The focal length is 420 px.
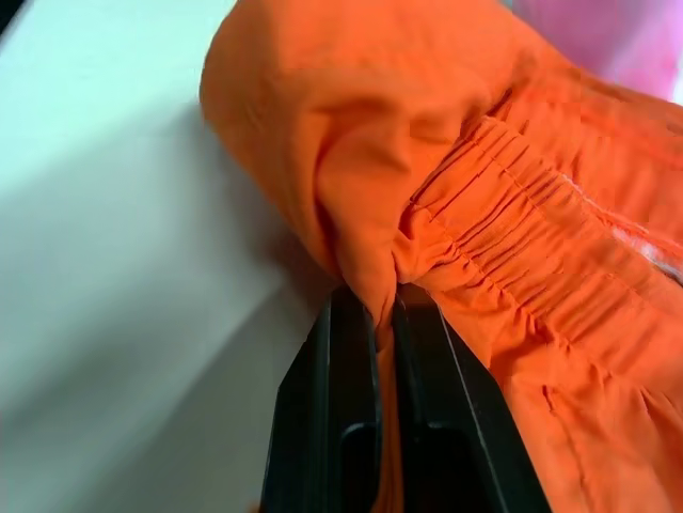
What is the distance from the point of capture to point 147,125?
0.107 meters

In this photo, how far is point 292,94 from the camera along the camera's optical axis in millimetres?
73

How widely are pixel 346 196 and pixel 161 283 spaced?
4.8cm

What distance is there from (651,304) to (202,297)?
0.114 metres

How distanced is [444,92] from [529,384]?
2.68 inches

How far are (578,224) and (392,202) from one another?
0.193 feet

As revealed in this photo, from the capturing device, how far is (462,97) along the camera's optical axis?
0.317ft

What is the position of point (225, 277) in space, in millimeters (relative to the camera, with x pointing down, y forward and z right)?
(5, 99, -26)

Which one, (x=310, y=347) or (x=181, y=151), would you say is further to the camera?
(x=181, y=151)

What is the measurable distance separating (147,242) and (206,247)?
0.013 metres

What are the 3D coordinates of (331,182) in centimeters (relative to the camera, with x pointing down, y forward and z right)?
(-1.3, 7.6, -0.1)

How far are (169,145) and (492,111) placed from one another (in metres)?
0.088

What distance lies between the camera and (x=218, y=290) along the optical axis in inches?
3.83

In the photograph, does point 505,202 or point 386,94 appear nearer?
point 386,94

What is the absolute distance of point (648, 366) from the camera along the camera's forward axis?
0.106 metres

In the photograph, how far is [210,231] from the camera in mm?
102

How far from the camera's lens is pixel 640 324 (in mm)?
108

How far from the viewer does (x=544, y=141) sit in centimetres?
11.8

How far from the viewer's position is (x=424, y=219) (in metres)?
0.099

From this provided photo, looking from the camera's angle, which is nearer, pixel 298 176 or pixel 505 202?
pixel 298 176

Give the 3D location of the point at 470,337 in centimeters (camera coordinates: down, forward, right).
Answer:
(1.8, 9.5, 3.0)
